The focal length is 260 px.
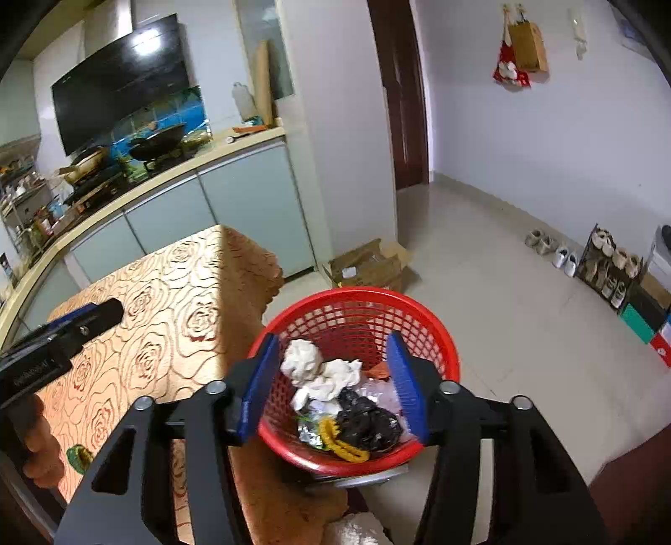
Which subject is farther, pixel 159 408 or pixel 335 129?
pixel 335 129

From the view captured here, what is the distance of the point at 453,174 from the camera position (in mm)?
1899

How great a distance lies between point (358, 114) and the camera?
2.441ft

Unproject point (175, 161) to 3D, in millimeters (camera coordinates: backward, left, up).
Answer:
(-894, 688, 497)

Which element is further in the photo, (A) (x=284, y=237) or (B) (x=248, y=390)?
(A) (x=284, y=237)

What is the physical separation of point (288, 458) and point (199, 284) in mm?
281

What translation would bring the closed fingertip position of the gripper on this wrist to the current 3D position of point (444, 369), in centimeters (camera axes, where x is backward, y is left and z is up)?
(-8.7, -10.3, -5.2)

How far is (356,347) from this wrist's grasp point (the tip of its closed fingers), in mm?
222

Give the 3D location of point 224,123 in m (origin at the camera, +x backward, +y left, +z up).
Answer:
(-1.212, 0.629, 0.881)

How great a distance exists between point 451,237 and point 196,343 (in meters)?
1.50

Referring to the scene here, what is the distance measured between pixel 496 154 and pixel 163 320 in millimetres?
2000

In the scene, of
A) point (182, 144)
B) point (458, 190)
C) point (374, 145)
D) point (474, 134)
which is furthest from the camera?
point (458, 190)

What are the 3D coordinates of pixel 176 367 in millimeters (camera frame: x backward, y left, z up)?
(-239, 178, -104)

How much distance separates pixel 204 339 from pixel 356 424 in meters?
0.19

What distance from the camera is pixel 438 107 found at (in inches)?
64.65

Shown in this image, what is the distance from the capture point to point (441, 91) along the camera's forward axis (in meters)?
1.51

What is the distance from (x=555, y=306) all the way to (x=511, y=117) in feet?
3.92

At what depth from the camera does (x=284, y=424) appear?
0.769 ft

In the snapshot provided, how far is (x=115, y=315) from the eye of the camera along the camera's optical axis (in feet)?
0.42

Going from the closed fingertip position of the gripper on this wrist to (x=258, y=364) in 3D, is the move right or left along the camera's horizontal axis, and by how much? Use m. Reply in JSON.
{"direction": "left", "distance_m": 0.030}

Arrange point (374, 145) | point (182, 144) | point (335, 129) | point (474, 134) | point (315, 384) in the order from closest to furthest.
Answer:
point (315, 384) → point (335, 129) → point (374, 145) → point (182, 144) → point (474, 134)

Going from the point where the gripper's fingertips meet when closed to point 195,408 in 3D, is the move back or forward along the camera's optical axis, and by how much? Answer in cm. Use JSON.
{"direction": "back", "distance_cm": 6.8}

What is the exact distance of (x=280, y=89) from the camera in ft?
2.57

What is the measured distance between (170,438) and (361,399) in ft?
0.67

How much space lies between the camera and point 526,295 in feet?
3.29

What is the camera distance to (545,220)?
126.4cm

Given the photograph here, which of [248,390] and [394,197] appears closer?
[248,390]
